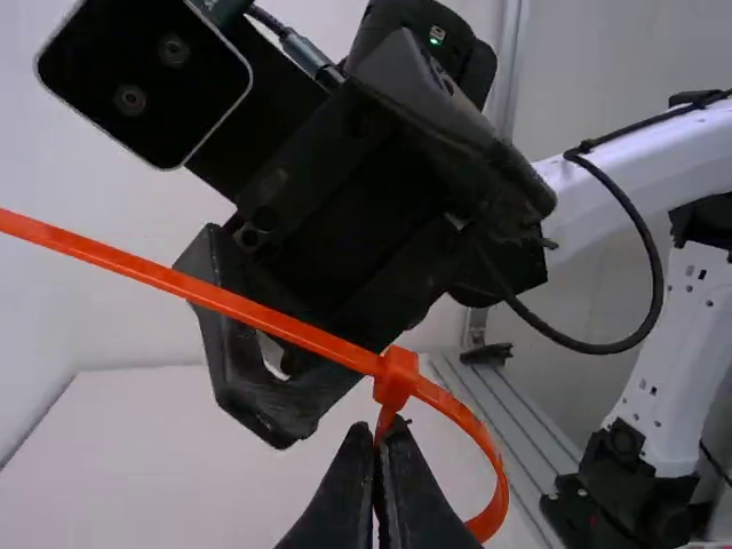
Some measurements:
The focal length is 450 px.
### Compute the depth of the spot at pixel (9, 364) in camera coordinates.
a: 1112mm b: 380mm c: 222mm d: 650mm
d

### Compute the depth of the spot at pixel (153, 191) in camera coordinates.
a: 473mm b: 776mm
b

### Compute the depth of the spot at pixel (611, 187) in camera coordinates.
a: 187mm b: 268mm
b

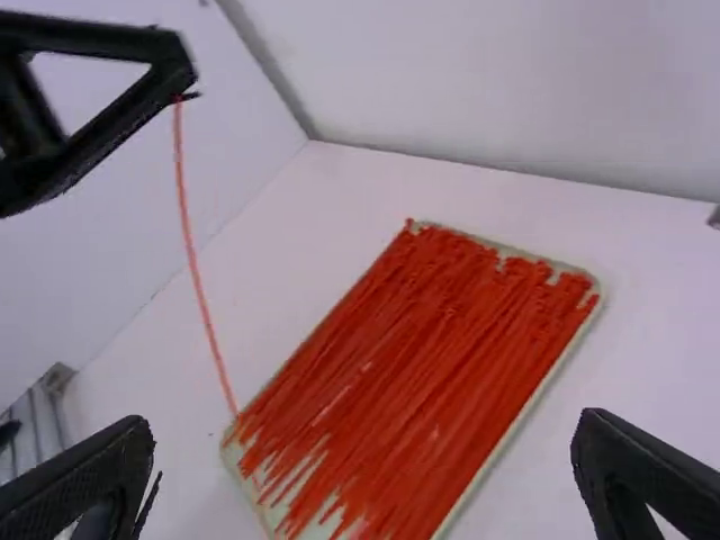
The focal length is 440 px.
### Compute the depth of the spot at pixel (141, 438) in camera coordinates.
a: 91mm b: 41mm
a

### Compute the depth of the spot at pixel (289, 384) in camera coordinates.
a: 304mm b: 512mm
b

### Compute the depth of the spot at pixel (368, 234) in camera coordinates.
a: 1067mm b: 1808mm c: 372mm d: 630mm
d

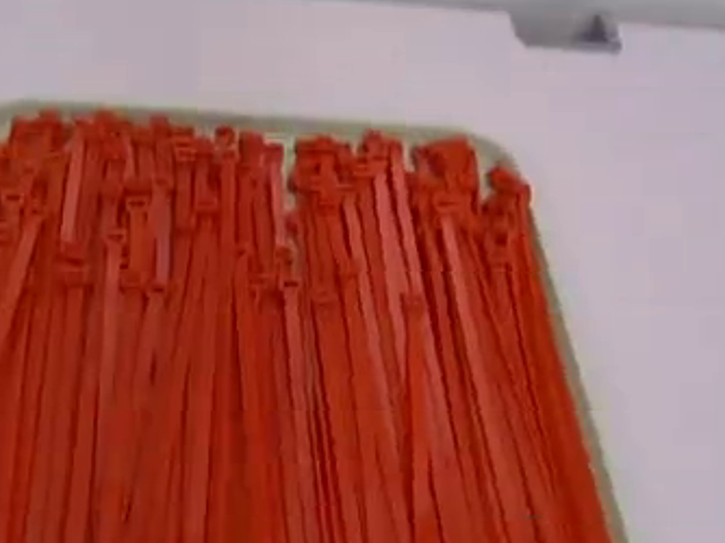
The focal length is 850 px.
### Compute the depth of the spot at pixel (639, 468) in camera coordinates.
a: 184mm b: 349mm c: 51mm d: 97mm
b

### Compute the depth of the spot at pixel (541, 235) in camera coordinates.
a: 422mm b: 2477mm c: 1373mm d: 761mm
a

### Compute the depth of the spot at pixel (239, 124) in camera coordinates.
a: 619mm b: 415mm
b

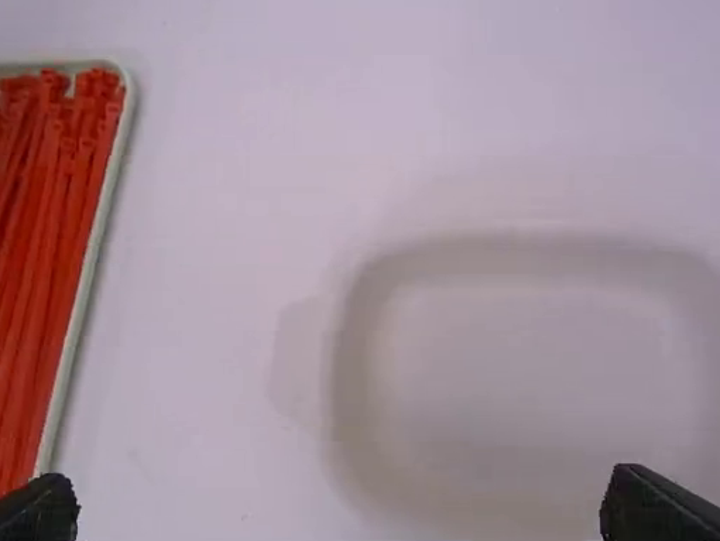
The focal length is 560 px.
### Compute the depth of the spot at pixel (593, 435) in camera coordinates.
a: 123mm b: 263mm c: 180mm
b

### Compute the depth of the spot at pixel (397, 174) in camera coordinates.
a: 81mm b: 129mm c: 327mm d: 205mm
c

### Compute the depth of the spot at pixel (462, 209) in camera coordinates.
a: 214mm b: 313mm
b

